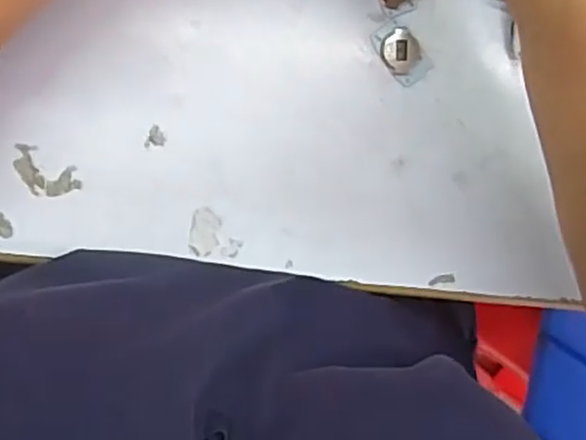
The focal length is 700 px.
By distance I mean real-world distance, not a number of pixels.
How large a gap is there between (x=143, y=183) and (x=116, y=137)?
0.97 inches

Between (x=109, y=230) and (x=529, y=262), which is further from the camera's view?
(x=529, y=262)

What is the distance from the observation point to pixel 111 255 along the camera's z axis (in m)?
0.312

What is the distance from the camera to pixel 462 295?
35.8 centimetres

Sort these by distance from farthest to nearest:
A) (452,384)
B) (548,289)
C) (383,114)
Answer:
(548,289), (383,114), (452,384)

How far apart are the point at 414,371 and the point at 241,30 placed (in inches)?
6.47

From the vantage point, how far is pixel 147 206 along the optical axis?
31.8 cm

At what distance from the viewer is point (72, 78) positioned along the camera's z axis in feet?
0.990

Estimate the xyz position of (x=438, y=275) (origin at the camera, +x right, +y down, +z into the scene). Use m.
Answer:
(0.071, 0.026, 0.352)

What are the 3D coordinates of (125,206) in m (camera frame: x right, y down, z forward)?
(-0.077, -0.006, 0.316)

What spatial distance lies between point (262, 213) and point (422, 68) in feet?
0.338

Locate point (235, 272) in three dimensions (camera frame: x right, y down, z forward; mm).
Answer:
(-27, 24, 321)

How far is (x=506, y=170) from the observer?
0.352m

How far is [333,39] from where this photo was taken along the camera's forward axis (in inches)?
12.63

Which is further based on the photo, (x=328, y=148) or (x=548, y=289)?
(x=548, y=289)

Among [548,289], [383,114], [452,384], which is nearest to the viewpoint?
[452,384]

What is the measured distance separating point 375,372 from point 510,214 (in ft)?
0.442

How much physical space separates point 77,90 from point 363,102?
0.133 metres

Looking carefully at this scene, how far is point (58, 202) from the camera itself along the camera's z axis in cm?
30.9

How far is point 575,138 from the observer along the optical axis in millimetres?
274

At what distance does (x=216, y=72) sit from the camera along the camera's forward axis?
31.4 centimetres

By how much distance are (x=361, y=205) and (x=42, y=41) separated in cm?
16.5
